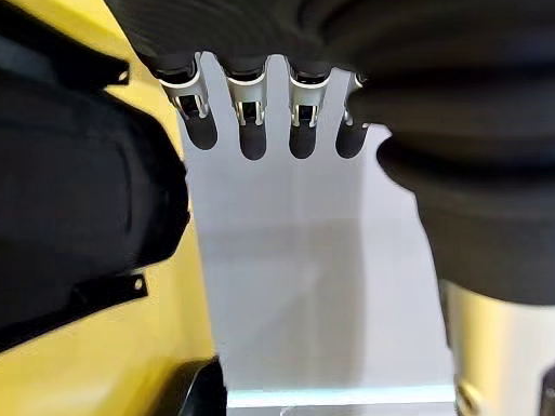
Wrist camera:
When pixel (111, 191) and pixel (295, 259) are compared by camera distance, the farther is pixel (295, 259).
When pixel (395, 313) and pixel (510, 268) are compared by camera distance, the farther is pixel (395, 313).
When pixel (530, 309) and pixel (171, 51) are compared by camera distance, the farther is pixel (171, 51).
In the real scene, pixel (295, 259) and pixel (111, 191) are separated by 20.5 in, point to point.
The z-distance from the camera to pixel (166, 18) is 3.2 in.
In the real scene, pixel (166, 18) and pixel (510, 268) are separated by 3.5 in, point to point.
